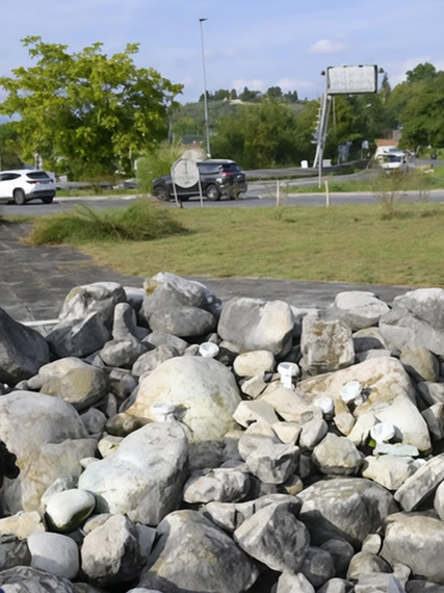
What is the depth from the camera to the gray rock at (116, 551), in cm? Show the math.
Edge pixels: (112, 514), (111, 587)
True size parallel to the image plane ≈ 32.9 cm
Size in the image = sqrt((112 - 111)^2 + (587 - 514)^2) = 73 px
Focal length ≈ 790 px
Depth = focal length * true size / size in the image = 790 * 32.9 / 73 = 356.0 cm
